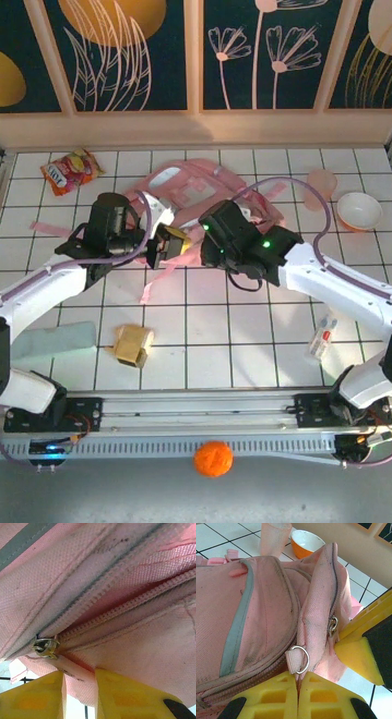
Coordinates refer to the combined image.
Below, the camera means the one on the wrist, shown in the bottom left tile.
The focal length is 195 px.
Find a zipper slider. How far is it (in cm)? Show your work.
Pixel: (45, 647)
Edge pixels: (32, 646), (56, 648)
Size in pixels = √((56 − 32)² + (648 − 646)²) = 24 px
Real size ≈ 1.0 cm
Depth = focal length × real size ÷ size in pixels = 195 × 1.0 ÷ 24 = 8.1 cm
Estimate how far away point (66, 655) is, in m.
0.089
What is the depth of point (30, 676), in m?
0.300
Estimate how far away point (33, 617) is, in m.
0.071
